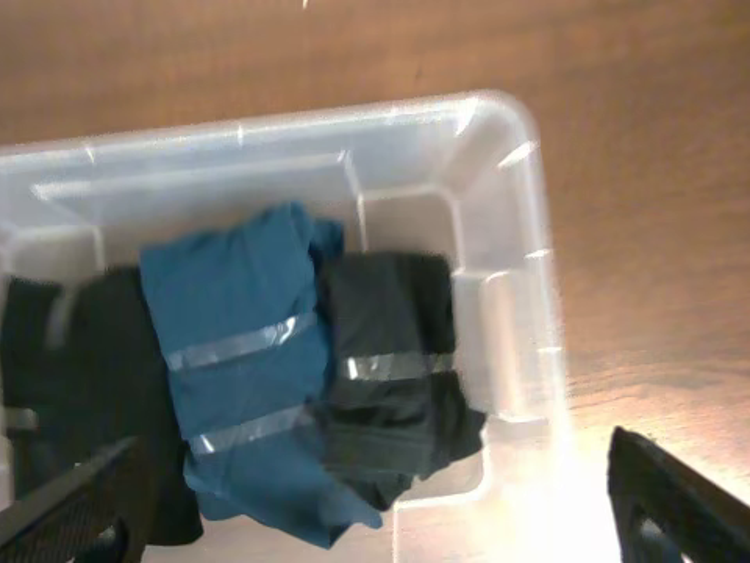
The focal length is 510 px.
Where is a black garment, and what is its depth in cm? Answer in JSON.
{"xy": [405, 427], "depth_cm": 31.6}
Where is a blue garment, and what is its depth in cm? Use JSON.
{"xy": [228, 279], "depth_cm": 31.5}
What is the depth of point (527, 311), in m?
0.278
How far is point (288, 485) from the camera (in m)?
0.329
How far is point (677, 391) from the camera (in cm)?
39.7
